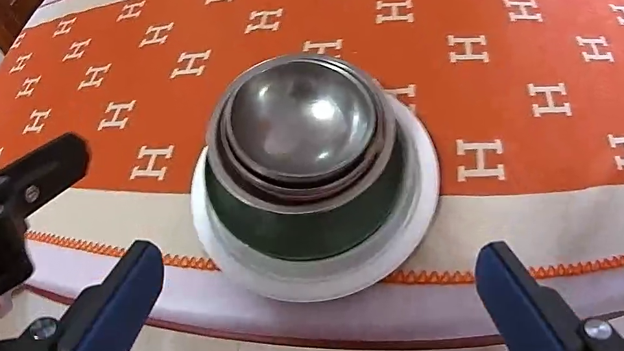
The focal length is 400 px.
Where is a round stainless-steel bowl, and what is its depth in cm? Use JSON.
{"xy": [301, 116], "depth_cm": 30.3}
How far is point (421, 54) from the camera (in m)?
0.438
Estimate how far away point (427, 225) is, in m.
0.311
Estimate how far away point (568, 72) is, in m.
0.387
